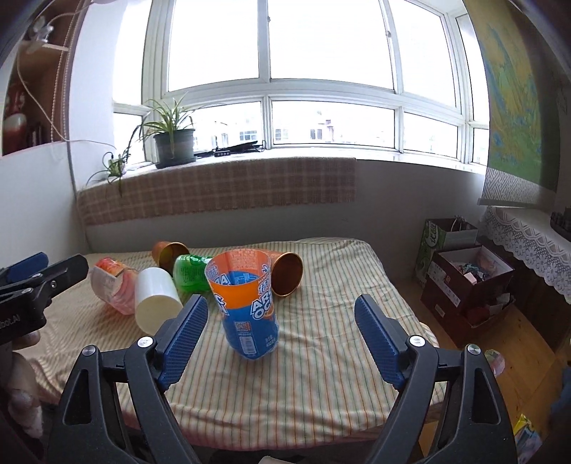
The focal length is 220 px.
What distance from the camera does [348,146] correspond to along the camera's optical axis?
4.112 feet

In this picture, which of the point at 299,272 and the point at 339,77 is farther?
the point at 339,77

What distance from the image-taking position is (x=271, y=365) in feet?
0.742

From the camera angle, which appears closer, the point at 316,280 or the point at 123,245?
the point at 316,280

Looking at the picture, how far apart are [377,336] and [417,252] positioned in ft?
2.514

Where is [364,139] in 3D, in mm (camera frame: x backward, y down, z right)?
(-1258, -636, 544)

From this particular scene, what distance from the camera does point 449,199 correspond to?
61.5 centimetres

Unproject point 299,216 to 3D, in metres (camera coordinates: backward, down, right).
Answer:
(-0.601, -0.056, 0.050)

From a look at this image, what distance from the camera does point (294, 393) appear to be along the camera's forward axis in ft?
0.622

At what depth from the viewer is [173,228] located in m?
0.587

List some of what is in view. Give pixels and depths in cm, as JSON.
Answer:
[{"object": "table", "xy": [321, 357], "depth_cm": 23.0}]

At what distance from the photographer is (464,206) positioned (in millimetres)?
630

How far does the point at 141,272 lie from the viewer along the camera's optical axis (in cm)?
29.3

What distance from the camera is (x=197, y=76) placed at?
100.1 cm

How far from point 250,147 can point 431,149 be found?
4.471ft

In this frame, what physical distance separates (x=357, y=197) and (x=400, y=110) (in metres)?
1.085

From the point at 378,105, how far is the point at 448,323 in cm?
129.8
